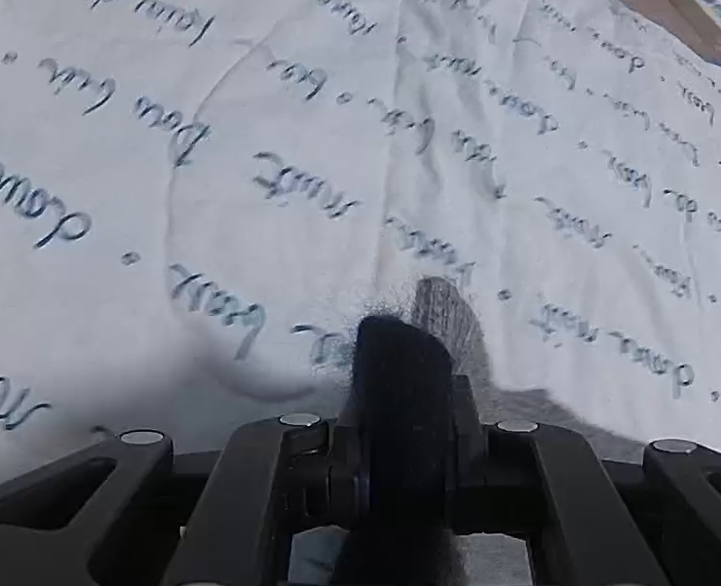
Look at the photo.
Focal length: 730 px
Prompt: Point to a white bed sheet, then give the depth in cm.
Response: 37,56, 26.5 centimetres

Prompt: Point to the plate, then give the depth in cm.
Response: I can't tell, because I don't see any plate.

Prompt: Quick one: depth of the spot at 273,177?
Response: about 28.7 centimetres

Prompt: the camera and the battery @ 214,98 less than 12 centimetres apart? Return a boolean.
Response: I can't spot any battery.

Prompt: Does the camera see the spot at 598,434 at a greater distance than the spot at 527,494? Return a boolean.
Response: true

